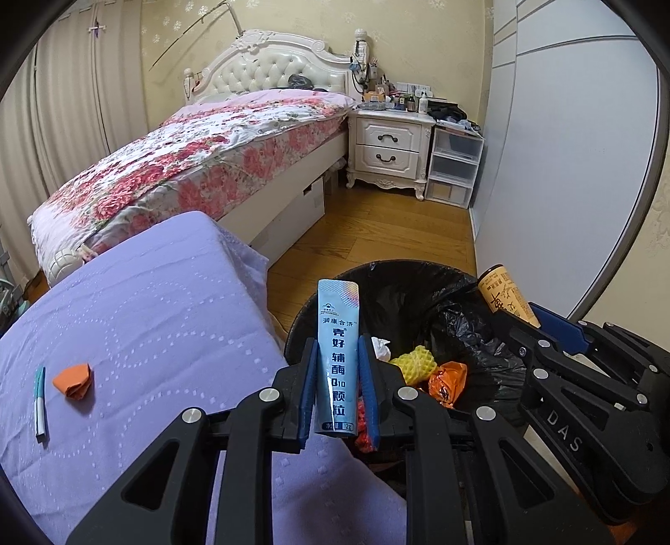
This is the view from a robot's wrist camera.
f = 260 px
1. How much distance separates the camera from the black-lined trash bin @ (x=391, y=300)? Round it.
About 34 cm.
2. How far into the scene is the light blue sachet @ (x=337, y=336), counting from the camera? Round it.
I'd estimate 12 cm.
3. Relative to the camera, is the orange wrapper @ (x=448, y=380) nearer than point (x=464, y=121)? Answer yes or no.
yes
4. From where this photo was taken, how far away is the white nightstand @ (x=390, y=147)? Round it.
Maybe 141 cm.
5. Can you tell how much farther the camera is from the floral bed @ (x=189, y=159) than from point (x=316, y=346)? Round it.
Roughly 43 cm farther from the camera.
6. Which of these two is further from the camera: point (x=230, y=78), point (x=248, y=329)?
Point (x=230, y=78) lies farther out.
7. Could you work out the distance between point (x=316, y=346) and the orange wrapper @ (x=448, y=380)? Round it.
Somewhere around 22 cm.
